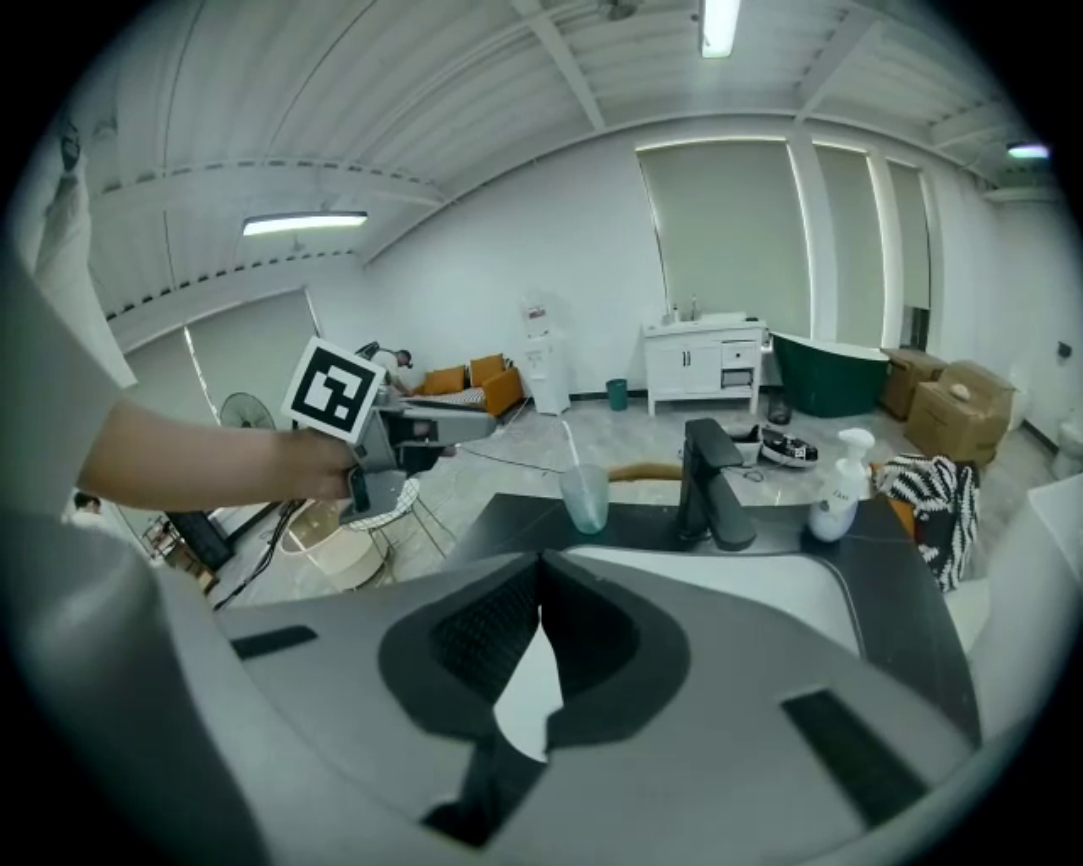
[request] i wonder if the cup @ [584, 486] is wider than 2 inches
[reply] yes
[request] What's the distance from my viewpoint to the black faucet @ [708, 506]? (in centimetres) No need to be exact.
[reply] About 25 centimetres from the camera.
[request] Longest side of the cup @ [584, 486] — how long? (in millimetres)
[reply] close to 111 millimetres
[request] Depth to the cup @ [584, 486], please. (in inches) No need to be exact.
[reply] Maybe 15 inches.
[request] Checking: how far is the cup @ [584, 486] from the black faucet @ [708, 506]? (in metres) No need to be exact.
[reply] Estimated: 0.18 metres.
